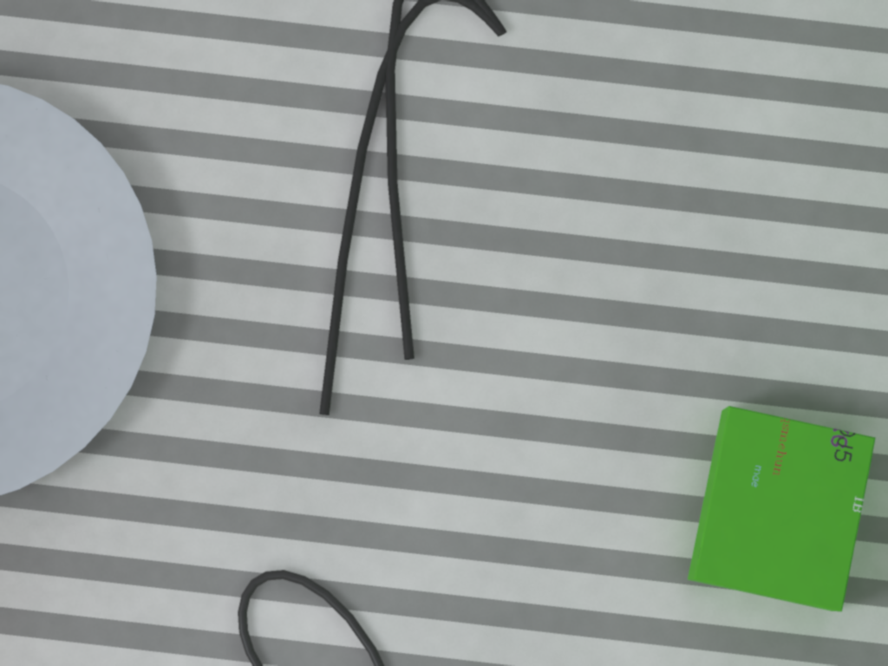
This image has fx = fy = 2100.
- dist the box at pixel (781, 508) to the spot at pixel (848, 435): 2 in
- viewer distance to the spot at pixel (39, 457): 40 in
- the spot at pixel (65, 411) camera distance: 40 in
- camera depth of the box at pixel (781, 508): 39 in
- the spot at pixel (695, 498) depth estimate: 41 in
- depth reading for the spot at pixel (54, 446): 40 in
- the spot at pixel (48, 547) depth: 40 in
